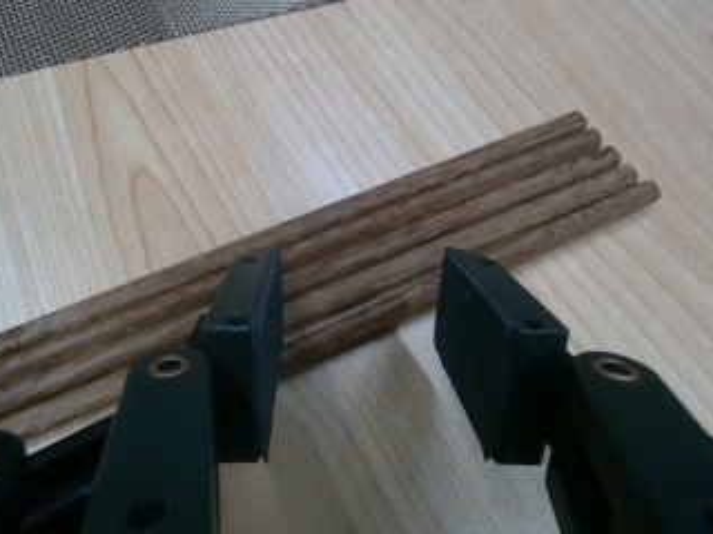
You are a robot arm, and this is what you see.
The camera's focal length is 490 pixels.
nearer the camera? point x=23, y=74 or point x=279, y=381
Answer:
point x=279, y=381
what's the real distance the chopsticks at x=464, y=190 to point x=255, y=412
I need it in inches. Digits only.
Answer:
3.6
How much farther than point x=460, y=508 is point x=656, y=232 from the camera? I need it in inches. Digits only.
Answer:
1.9
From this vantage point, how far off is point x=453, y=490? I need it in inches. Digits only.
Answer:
4.2
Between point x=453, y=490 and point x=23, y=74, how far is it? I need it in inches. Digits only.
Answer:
6.4
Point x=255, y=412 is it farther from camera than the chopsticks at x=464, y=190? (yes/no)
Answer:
no
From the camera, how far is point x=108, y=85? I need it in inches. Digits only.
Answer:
5.4
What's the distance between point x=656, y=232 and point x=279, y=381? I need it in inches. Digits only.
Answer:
4.7
